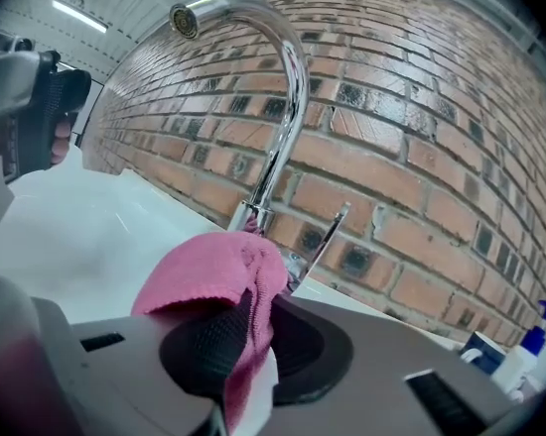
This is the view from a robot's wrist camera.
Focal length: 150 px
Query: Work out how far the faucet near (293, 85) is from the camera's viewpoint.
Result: 11.6cm
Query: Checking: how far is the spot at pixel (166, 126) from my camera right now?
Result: 31.7cm
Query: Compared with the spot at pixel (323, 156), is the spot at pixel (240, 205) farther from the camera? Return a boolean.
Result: False
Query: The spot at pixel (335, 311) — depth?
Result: 7.5cm
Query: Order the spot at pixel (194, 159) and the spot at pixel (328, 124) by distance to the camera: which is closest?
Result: The spot at pixel (328, 124)
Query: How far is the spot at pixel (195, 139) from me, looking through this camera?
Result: 28.0cm
